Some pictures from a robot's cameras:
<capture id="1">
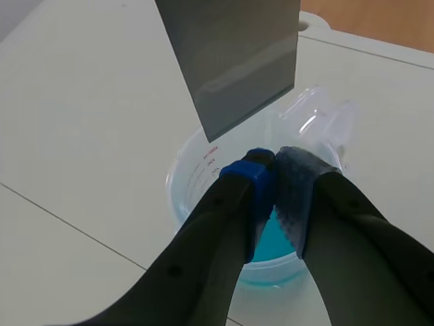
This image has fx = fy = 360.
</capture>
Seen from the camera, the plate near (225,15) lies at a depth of 0.12 meters.
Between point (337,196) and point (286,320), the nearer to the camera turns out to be point (337,196).
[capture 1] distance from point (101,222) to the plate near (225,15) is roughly 0.23 meters
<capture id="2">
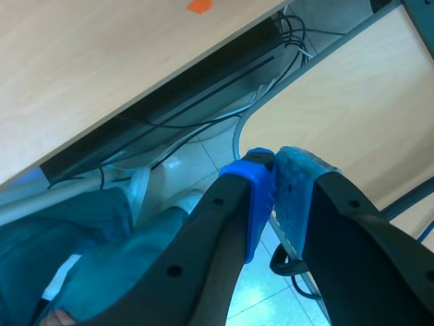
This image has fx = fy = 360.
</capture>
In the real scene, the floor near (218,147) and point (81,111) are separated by 0.75 meters, point to point.
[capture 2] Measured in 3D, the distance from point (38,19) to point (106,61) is 0.10 meters.
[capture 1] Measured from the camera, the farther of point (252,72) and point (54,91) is point (54,91).
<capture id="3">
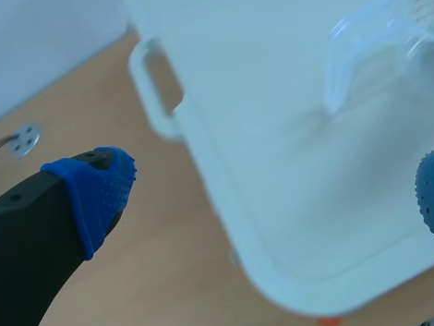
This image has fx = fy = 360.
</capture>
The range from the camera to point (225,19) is 0.37 meters.
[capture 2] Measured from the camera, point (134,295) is 0.07 meters away.
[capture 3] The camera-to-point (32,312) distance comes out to 0.08 meters.
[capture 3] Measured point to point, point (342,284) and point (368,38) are 0.21 meters apart.
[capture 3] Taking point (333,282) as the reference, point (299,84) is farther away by 0.07 meters.
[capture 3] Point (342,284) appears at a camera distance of 0.24 meters.
